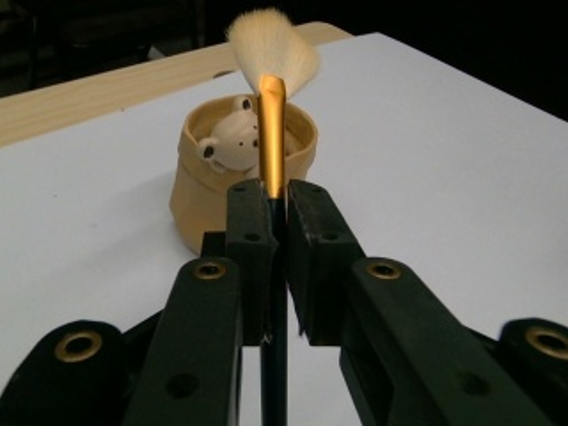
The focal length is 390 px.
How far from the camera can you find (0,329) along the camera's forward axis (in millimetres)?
184

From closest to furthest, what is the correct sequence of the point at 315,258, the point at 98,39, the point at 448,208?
the point at 315,258 < the point at 448,208 < the point at 98,39

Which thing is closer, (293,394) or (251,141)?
(251,141)

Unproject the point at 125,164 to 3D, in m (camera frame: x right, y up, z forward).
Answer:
(-0.121, 0.037, 0.284)

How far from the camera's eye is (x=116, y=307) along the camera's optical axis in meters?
0.205

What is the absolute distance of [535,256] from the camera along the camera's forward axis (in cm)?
29.8

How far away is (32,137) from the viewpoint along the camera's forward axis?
12.36 inches

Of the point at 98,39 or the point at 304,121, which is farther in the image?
the point at 98,39

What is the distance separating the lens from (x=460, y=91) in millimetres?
467

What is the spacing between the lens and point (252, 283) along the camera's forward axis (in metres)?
0.079

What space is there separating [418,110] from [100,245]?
0.341m

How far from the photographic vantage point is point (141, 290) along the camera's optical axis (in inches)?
8.49

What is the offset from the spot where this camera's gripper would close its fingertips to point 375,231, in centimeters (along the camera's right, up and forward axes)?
(6.6, -0.6, 17.1)

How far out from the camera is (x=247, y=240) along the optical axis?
0.255 feet

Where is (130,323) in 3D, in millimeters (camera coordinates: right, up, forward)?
(-83, -60, 201)

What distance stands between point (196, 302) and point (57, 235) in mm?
210

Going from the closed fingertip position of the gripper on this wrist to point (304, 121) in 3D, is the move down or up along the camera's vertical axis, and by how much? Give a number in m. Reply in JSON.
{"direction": "up", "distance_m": 0.061}

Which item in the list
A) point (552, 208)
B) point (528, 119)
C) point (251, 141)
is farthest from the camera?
point (528, 119)

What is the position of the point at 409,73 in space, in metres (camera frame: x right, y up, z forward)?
(0.149, 0.168, 0.477)

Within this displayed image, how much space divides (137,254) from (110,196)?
0.056 meters

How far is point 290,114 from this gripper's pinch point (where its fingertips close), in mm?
140

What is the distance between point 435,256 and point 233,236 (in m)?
0.233

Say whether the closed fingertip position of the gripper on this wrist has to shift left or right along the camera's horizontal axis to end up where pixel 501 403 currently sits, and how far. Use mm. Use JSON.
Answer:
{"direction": "right", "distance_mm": 27}

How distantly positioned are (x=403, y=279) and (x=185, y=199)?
0.163 m

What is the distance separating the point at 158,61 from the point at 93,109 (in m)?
0.120

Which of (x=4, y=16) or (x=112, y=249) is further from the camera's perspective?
(x=4, y=16)

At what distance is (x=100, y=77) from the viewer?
1.300 ft
